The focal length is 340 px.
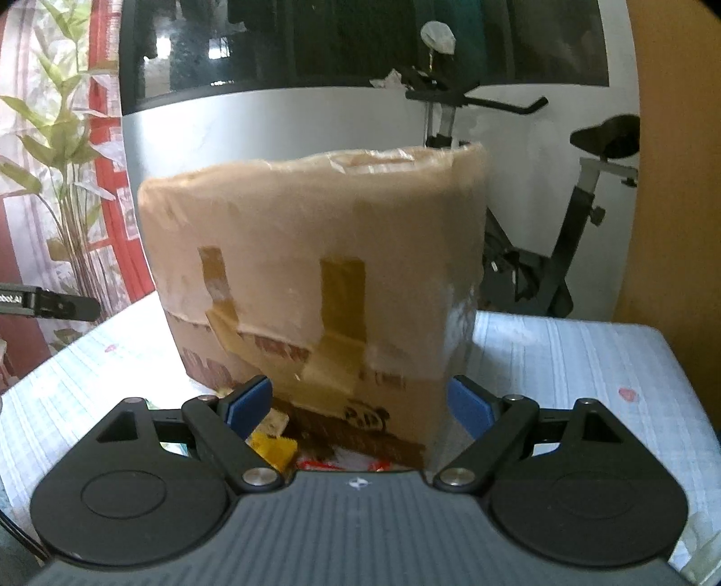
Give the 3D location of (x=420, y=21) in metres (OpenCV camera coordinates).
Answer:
(0.328, -1.483, 1.313)

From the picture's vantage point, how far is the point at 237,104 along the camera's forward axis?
3.467 feet

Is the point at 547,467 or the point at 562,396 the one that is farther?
the point at 562,396

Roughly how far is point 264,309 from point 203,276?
2.61 inches

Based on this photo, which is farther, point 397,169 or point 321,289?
point 321,289

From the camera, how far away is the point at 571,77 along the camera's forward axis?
2.697ft

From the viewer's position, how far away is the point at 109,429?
0.209 ft

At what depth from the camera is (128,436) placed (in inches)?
2.75

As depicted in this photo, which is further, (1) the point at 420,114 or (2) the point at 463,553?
(1) the point at 420,114

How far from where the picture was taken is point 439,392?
8.01 inches

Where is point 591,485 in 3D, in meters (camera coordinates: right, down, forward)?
(0.044, 0.035, 0.045)

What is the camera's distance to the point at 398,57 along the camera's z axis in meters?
1.377

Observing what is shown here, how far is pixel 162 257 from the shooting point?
0.271 metres

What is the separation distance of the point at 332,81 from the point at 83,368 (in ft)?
4.744

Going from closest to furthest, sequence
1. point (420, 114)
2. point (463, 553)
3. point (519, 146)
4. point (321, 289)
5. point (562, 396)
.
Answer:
point (463, 553)
point (321, 289)
point (562, 396)
point (519, 146)
point (420, 114)

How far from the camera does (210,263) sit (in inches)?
9.34

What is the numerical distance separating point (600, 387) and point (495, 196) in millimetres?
1166

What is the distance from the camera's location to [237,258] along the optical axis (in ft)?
0.726

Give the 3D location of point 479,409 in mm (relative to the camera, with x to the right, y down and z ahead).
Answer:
(38, 34, 97)

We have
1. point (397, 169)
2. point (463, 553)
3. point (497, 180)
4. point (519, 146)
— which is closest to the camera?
point (463, 553)

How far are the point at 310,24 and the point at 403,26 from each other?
1.702ft

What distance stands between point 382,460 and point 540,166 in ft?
3.907

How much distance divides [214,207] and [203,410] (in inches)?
6.56
